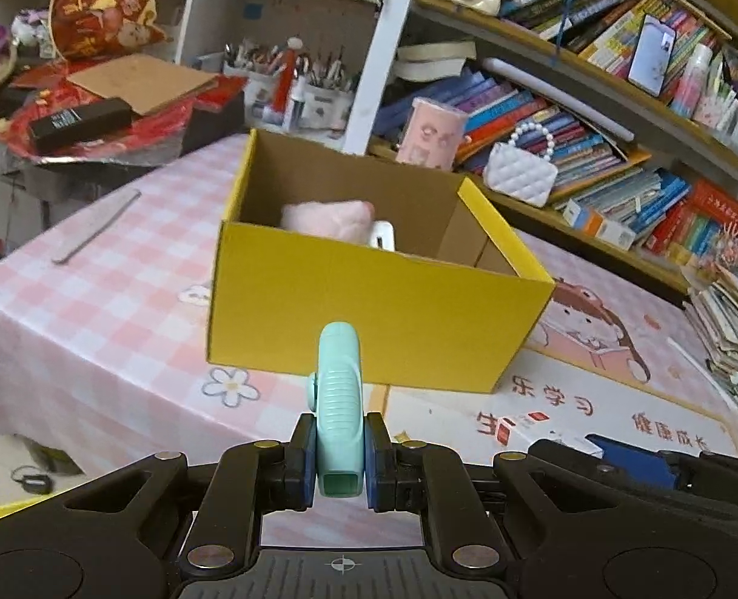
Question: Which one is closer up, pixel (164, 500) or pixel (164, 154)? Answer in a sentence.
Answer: Between pixel (164, 154) and pixel (164, 500), the nearer to the camera turns out to be pixel (164, 500).

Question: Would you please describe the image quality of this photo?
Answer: Fairly well lit, slightly soft and grainy

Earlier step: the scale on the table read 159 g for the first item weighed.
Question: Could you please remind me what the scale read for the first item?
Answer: The scale read 159 g for the first item.

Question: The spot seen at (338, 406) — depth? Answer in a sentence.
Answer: The estimated depth of the spot seen at (338, 406) from the camera is 13.7 centimeters.

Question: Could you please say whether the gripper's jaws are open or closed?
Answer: The jaws are closed around an object, with that object keeping them slightly apart.

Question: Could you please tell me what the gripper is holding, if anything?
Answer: A mint-green plastic object with a ridged grip

